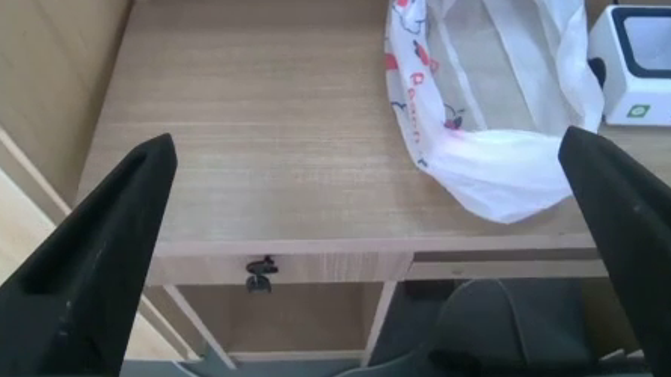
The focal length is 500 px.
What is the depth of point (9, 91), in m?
0.41
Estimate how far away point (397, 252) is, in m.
0.51
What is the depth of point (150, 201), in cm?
11.3
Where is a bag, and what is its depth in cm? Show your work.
Position in the image: (486, 70)
Edges: (389, 100), (588, 60)
Size in the image = √((588 - 389)² + (100 - 60)²) = 203 px
Physical size ≈ 20.6 cm
Depth = focal length · physical size / size in the image = 500 · 20.6 / 203 = 50.7 cm
